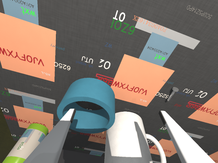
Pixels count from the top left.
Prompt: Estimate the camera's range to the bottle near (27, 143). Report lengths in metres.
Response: Looks like 0.233m.

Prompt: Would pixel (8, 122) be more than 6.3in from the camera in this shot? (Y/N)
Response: Y

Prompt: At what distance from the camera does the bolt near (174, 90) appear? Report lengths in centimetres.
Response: 18.4cm or so.

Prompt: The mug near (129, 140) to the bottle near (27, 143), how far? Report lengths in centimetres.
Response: About 22.3cm, straight-line.

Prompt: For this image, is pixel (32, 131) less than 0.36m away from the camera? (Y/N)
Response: Y

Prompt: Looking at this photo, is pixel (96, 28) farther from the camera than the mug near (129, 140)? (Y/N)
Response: N

